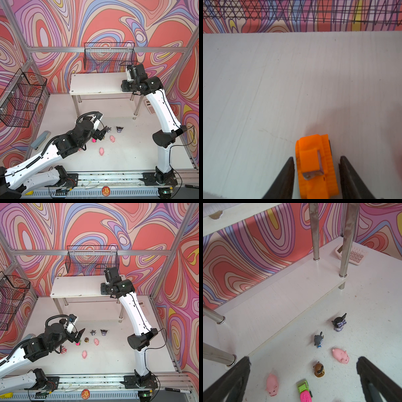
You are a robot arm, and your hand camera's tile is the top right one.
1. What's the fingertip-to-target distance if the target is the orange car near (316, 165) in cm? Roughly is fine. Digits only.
3
